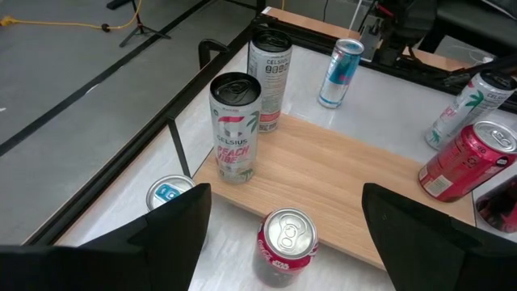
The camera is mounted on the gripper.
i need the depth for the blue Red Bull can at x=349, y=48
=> 47.3 cm
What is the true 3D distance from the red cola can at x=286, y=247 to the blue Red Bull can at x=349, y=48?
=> 37.7 cm
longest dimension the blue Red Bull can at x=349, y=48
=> 14.0 cm
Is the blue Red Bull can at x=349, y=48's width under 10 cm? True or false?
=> true
